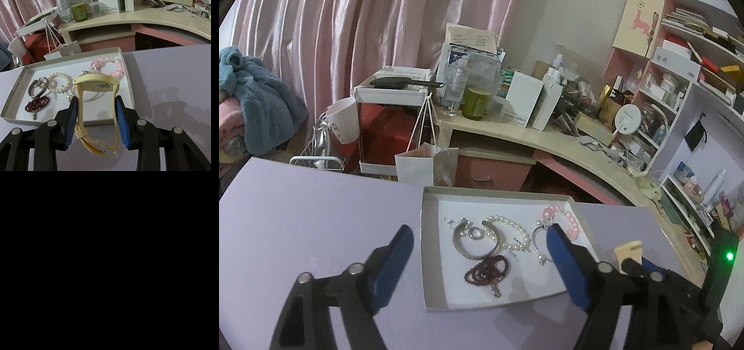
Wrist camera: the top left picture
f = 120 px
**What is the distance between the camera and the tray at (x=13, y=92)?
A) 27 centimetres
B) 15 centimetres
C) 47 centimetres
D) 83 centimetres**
A) 27 centimetres

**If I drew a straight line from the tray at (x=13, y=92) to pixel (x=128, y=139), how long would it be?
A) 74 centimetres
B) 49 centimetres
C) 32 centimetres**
C) 32 centimetres

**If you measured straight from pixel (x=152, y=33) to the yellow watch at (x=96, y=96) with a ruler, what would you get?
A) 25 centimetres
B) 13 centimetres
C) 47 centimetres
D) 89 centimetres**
C) 47 centimetres

